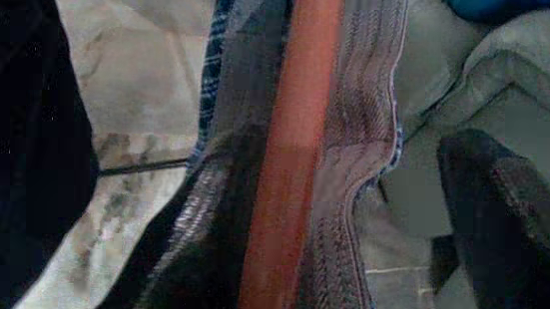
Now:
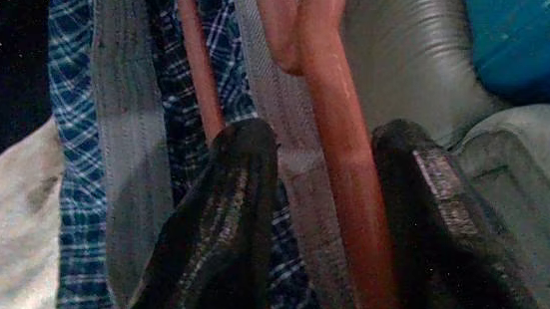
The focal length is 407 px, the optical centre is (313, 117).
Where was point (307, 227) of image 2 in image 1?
moved
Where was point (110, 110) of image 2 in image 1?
moved
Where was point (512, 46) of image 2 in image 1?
out of view
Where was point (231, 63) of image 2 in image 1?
hidden
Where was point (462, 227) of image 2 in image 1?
on the gripper
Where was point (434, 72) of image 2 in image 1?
[412, 20]
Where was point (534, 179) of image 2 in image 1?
[545, 85]
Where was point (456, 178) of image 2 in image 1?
on the gripper
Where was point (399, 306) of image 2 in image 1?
on the gripper
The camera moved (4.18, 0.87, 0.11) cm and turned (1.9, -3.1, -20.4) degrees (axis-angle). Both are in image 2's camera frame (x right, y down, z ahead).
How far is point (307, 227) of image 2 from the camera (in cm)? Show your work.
Match in image 1: it moved, so can't triangulate
Depth: about 11.2 cm
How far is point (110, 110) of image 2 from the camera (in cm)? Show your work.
Match in image 1: it moved, so can't triangulate
Depth: about 16.2 cm
